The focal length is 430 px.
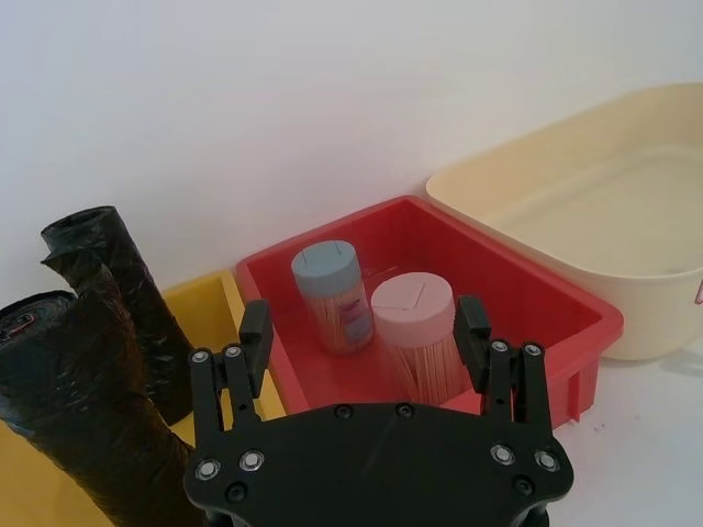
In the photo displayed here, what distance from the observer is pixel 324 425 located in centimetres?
11.4

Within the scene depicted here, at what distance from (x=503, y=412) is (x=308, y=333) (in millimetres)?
268

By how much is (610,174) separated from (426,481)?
559mm

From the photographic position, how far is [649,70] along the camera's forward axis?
20.84 inches

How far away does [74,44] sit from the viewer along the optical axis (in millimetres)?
276

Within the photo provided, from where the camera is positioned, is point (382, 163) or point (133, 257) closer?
point (133, 257)

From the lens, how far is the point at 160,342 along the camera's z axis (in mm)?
308

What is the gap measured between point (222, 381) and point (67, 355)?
72mm

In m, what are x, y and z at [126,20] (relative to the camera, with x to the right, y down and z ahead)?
(-0.149, -0.163, 0.284)

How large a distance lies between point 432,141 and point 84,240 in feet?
1.033

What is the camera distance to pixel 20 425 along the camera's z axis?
16.9 cm

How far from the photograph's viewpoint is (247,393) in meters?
0.140

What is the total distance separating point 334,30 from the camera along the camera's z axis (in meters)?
0.347

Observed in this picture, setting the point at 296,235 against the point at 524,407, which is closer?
the point at 524,407

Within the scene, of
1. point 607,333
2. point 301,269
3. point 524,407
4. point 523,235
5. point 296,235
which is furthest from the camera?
point 523,235

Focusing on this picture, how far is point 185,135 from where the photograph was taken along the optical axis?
326mm

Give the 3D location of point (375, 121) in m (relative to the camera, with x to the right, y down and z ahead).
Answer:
(0.022, -0.131, 0.393)

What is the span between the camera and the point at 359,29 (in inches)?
14.03

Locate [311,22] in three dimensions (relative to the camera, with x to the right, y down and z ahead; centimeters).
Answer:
(-3.1, -19.1, 33.7)

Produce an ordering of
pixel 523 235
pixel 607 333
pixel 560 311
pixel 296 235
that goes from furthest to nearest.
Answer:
1. pixel 523 235
2. pixel 296 235
3. pixel 560 311
4. pixel 607 333

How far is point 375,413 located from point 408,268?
0.322m

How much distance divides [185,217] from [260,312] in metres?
0.209

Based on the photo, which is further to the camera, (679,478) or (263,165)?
(263,165)
